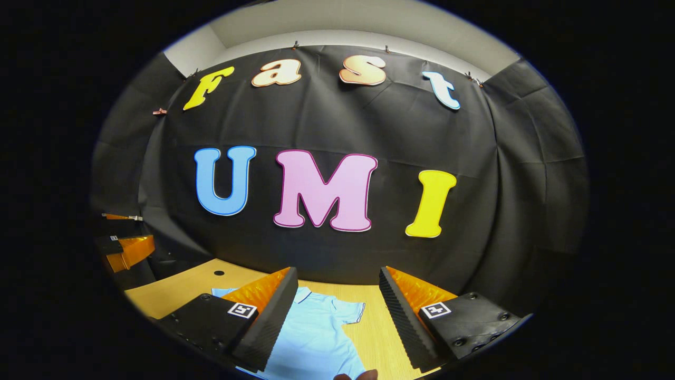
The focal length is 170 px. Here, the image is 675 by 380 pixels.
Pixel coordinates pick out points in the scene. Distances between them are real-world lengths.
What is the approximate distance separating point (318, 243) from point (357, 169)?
344mm

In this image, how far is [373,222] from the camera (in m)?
0.601

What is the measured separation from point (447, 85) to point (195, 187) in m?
1.385

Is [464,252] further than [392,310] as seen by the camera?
Yes

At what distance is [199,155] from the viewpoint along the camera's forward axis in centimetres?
52.5

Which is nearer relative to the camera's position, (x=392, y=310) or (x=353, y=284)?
(x=392, y=310)

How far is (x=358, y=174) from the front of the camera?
1.905 ft

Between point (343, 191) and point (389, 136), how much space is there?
0.963ft

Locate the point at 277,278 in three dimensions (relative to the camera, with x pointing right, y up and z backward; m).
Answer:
(-0.048, -0.076, -0.112)

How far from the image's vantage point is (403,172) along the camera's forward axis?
582mm

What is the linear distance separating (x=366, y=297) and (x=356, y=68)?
3.759 ft

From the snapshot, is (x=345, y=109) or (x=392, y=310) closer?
(x=392, y=310)

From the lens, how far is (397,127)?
1.895 ft

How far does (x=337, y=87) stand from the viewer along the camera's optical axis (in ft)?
1.898

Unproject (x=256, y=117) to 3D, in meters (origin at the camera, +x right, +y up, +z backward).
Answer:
(-0.333, 0.356, -0.571)

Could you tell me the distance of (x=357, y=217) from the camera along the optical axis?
0.596m

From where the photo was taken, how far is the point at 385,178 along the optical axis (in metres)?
0.585

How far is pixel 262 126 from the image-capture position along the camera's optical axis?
57.5cm

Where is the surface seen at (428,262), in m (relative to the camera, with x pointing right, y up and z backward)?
(0.408, -0.346, -0.622)

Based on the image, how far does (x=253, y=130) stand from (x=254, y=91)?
23.7 cm

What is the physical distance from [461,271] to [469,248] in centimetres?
14.8
